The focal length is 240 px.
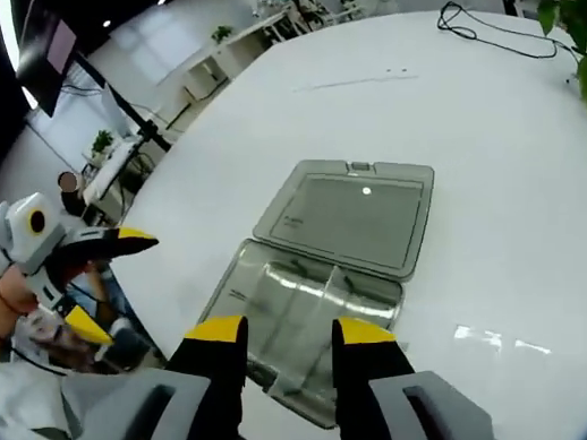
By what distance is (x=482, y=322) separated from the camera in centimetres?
13.4

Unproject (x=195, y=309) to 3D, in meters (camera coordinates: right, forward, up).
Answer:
(-0.128, 0.282, -0.119)

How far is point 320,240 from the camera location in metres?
0.223

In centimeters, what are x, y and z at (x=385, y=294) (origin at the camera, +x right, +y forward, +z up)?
(7.6, 18.1, -6.2)

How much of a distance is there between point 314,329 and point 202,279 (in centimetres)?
17.8

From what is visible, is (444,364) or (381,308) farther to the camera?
(381,308)

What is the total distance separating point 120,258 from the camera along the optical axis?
0.483 metres

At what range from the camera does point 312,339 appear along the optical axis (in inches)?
7.80

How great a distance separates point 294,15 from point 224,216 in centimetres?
407.4

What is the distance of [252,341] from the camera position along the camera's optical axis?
22.2 cm

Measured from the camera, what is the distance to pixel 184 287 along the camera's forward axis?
1.034 feet

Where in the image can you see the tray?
(312, 316)

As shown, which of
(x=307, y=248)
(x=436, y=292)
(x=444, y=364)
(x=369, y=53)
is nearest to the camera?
(x=444, y=364)

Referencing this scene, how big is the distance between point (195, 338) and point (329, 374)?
14.1cm

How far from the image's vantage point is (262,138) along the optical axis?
1.436ft

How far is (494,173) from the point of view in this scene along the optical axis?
0.614 feet

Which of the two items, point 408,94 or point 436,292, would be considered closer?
point 436,292

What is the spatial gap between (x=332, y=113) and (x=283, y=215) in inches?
8.86
